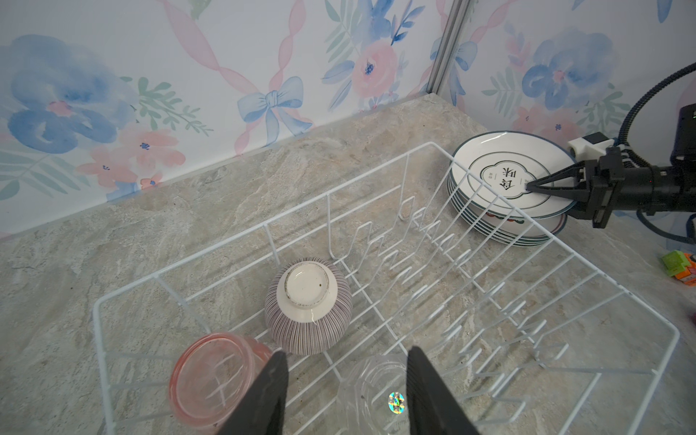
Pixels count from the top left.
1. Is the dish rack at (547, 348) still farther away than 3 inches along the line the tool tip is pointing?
Yep
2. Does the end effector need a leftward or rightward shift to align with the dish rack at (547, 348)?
Right
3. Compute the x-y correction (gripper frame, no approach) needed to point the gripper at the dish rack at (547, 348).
Right 11.1 inches, then down 8.0 inches
